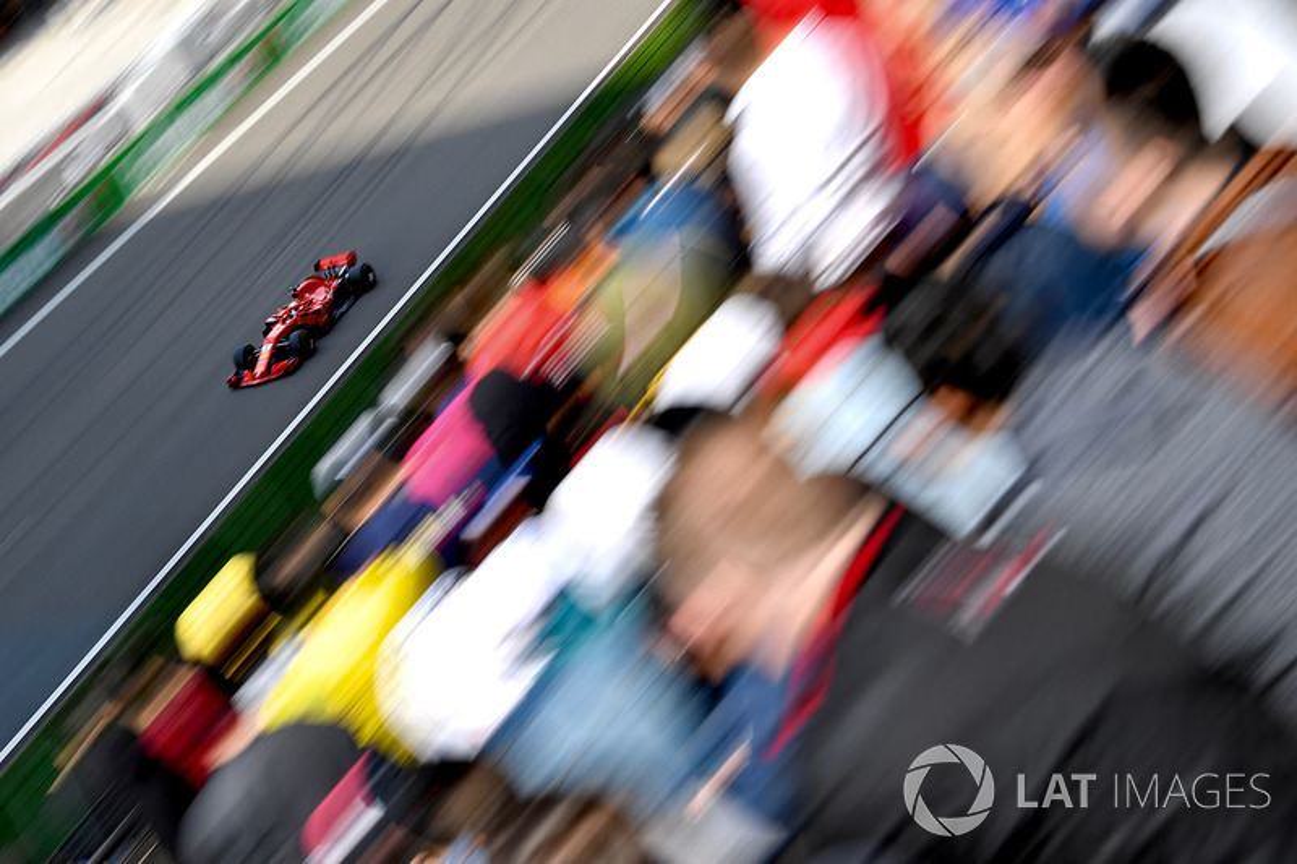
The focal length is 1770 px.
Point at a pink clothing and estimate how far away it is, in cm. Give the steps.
Position in the image: (446, 454)
Edges: (419, 503), (470, 383)
Size in pixels = sqrt((470 - 419)^2 + (503 - 383)^2) = 130 px
Physical size ≈ 33.0 cm
Distance from the camera = focal length * physical size / size in pixels = 1770 * 33.0 / 130 = 449.3 cm
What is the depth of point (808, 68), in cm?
401.1
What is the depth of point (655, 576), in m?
3.398
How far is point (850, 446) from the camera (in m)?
3.288
